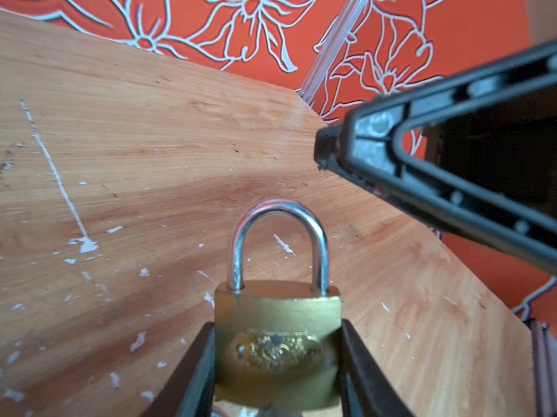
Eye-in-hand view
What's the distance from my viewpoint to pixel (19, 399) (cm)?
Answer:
11.5 cm, roughly.
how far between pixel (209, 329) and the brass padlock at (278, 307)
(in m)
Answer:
Somewhere around 0.027 m.
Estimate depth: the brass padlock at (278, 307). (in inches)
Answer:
3.3 in, roughly.
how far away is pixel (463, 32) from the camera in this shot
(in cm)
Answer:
Roughly 47.0 cm.
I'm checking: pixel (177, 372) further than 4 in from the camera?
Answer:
nope
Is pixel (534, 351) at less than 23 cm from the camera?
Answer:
nope
